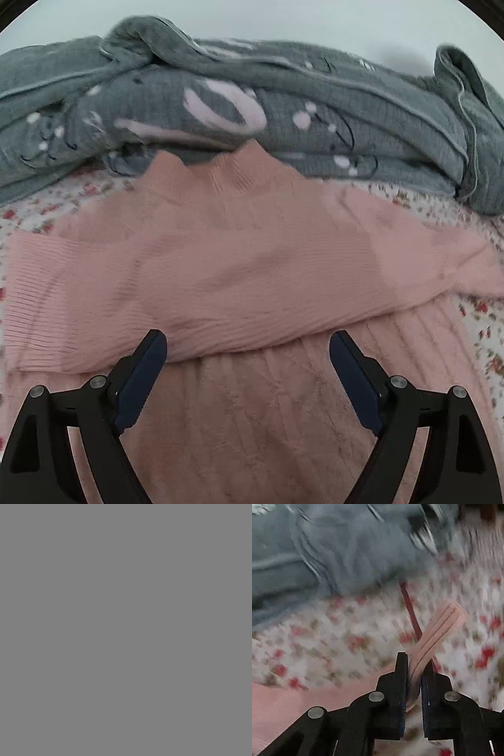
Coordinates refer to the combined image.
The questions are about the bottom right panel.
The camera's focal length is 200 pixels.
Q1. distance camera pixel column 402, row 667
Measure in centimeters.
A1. 10.1 cm

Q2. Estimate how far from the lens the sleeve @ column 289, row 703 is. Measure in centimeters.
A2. 20.7 cm

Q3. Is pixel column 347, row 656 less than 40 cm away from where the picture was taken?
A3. Yes

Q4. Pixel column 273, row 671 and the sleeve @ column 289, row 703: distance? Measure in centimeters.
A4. 6.8 cm

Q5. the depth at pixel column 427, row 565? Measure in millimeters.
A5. 351 mm

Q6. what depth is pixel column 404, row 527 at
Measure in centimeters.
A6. 23.4 cm

